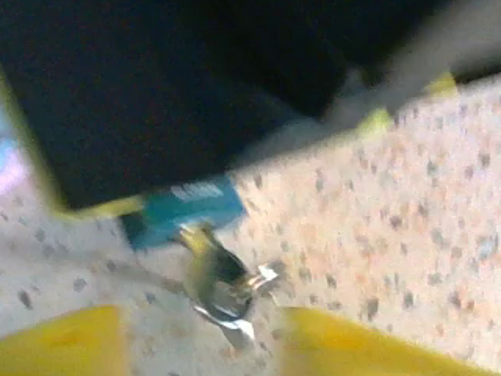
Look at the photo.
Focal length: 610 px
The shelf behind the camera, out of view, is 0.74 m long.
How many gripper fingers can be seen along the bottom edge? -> Two gripper fingers can be seen.
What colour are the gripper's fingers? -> The gripper's fingers are yellow.
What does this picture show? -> A blurry close-up shows a large dark object with a yellowish edge, next to a teal piece and a shiny metal part, on a pale speckled surface with gripper fingers at the bottom.
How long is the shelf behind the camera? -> The shelf is 0.74 m long.
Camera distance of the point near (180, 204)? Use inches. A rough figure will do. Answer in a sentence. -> By my estimate, the point near (180, 204) is 4 in from the camera.
